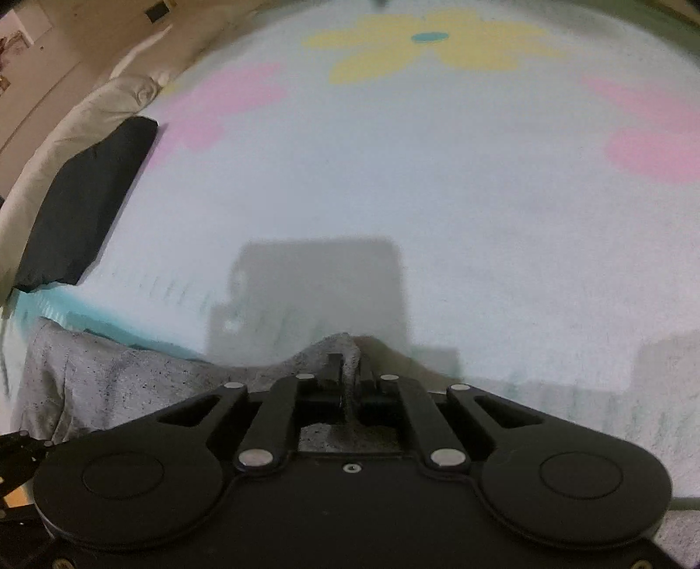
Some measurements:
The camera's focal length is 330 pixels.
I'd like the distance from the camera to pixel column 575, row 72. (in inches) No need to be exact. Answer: approx. 9 inches
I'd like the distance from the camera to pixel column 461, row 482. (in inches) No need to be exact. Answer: approx. 2 inches
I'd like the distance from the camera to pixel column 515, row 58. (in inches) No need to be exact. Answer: approx. 11 inches
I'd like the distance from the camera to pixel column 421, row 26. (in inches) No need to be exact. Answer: approx. 14 inches
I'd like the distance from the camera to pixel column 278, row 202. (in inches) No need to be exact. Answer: approx. 9 inches
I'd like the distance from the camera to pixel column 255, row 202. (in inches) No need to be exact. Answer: approx. 10 inches
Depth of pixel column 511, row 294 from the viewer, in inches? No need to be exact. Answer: approx. 6 inches
